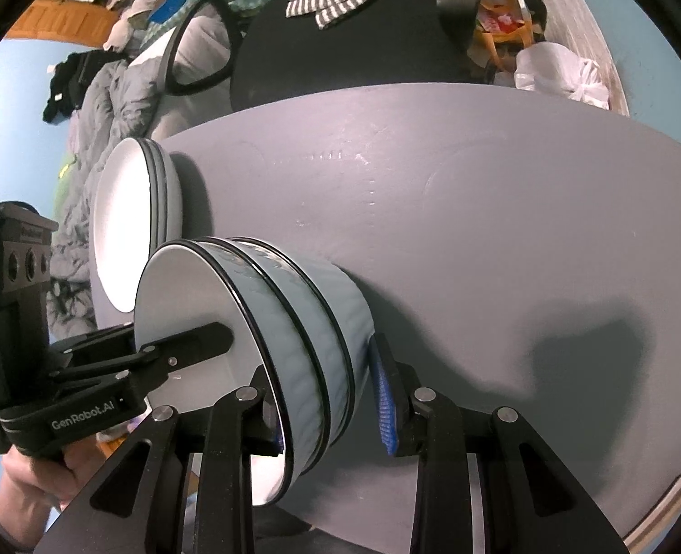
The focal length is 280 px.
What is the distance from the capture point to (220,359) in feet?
0.505

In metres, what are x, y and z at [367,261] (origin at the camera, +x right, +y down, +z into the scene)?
(0.014, -0.008, 0.145)

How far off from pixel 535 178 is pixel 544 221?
20 mm

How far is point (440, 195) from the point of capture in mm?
124

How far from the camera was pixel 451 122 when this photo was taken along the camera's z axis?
11.4cm

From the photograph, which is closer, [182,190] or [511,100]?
[511,100]

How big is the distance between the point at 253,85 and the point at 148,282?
48.9 centimetres

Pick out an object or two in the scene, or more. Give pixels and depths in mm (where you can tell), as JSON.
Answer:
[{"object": "white plastic bag", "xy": [558, 77]}, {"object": "black office chair", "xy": [344, 46], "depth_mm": 339}]

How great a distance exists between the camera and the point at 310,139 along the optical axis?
0.150m

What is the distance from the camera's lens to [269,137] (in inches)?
6.41

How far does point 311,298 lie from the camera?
0.103m

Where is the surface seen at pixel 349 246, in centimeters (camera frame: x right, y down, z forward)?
(0.5, -1.6, 14.9)

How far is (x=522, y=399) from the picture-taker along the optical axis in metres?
0.115

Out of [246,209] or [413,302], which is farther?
[246,209]

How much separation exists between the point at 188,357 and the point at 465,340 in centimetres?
14.2

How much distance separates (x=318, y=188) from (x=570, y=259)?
0.456 feet

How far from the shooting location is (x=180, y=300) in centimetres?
12.9

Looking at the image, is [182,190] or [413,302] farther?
[182,190]
